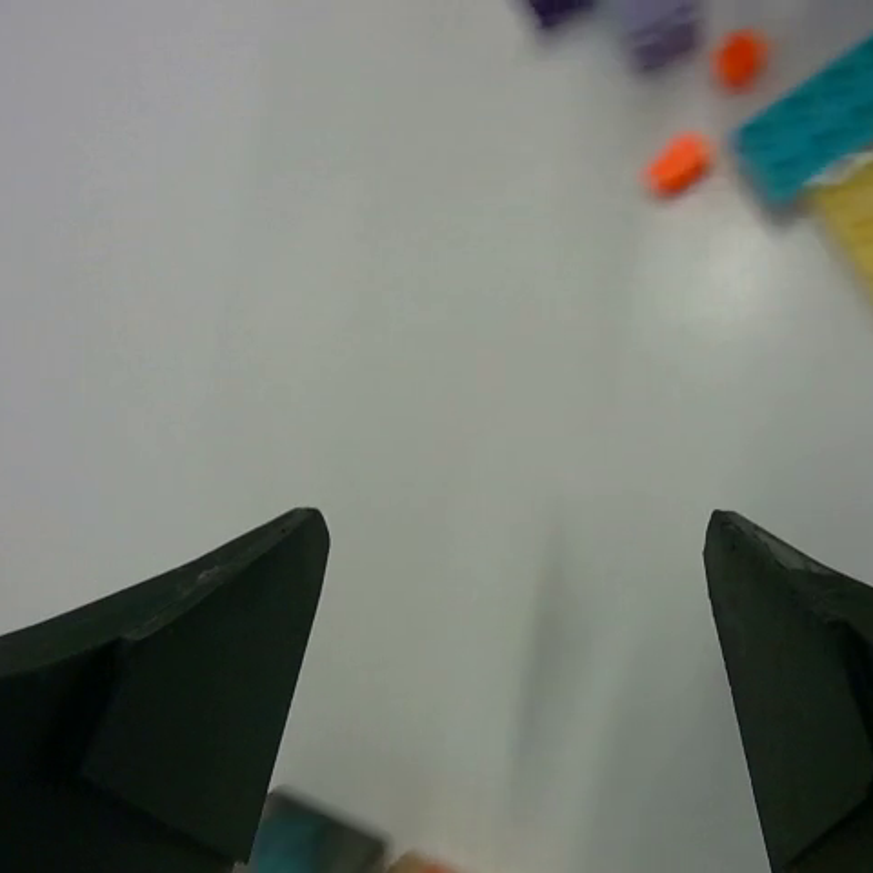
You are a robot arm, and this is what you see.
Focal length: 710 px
Query: Which side of the small teal block at <872, 90>, left or right in the image, would need padding to protect it from a sideways knock against the purple-teal lego at <662, 28>?
Result: left
Query: Suppose the purple-teal lego at <662, 28> is pushed on its left side, camera view. Does it slide toward the small teal block at <872, 90>?
Result: yes
